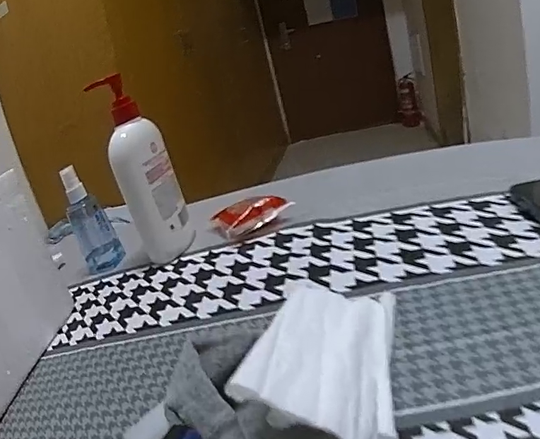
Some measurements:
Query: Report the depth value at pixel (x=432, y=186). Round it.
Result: Looks like 0.4 metres.
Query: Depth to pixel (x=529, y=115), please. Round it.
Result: It's 1.1 metres away.
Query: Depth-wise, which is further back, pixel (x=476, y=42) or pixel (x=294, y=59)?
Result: Pixel (x=294, y=59) is farther.
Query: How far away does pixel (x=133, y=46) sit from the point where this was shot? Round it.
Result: Close to 1.5 metres.
